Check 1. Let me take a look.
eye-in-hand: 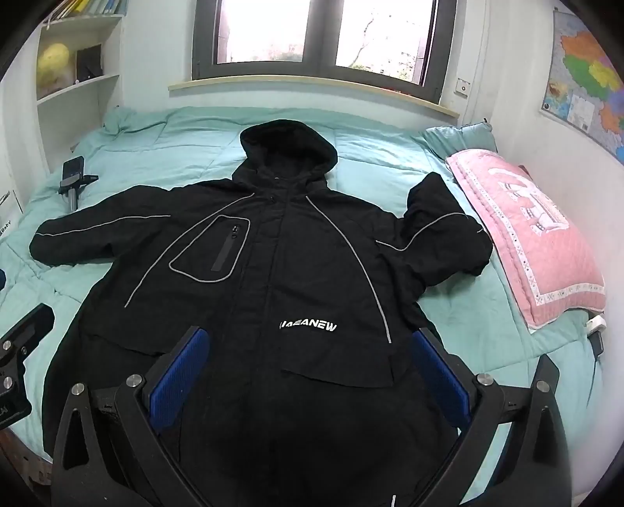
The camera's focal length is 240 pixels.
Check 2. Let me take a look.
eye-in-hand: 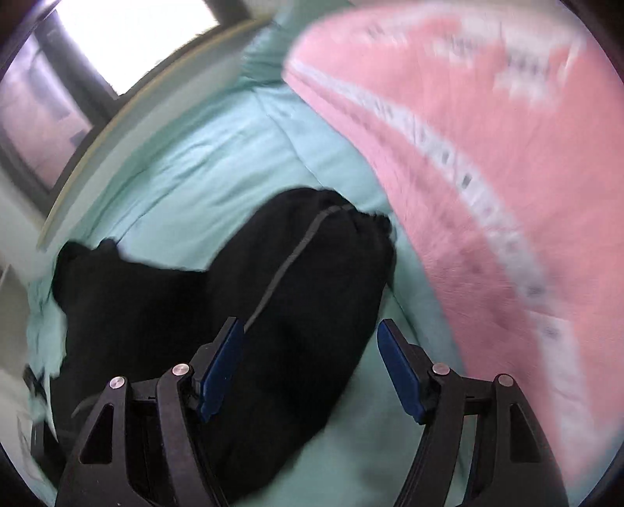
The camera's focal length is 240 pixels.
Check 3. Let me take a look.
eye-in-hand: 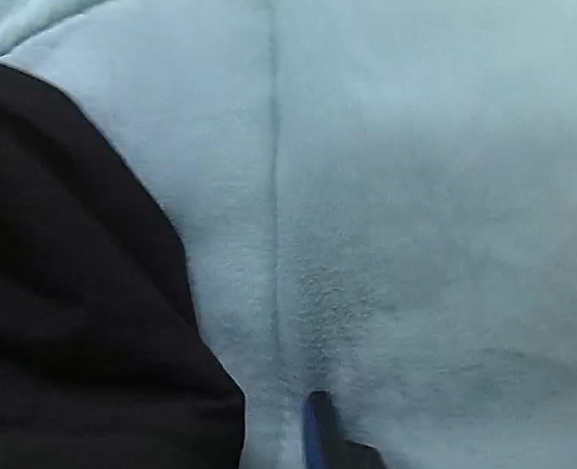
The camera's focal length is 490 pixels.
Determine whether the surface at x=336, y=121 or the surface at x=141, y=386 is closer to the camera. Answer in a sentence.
The surface at x=141, y=386 is closer to the camera.
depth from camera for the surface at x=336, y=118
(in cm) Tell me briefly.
Around 12.4 centimeters.
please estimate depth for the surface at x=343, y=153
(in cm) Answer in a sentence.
That's 12.1 centimeters.
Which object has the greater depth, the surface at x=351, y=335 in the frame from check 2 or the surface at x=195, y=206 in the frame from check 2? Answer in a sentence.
The farther one is the surface at x=195, y=206 in the frame from check 2.
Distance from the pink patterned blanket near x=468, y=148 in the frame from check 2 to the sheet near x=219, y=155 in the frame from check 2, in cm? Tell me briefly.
Approximately 33.8 centimeters.
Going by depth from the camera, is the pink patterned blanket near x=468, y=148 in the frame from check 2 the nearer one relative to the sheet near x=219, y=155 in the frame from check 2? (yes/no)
yes
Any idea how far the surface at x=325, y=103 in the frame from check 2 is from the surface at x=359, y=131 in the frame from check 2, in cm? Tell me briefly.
~9.1 centimeters
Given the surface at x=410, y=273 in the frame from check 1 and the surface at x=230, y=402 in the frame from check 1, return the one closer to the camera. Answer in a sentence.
The surface at x=230, y=402 in the frame from check 1 is closest.
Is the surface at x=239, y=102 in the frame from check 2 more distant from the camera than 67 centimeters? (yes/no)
no
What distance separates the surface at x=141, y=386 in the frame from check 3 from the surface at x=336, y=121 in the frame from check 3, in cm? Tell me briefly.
About 7.9 centimeters.
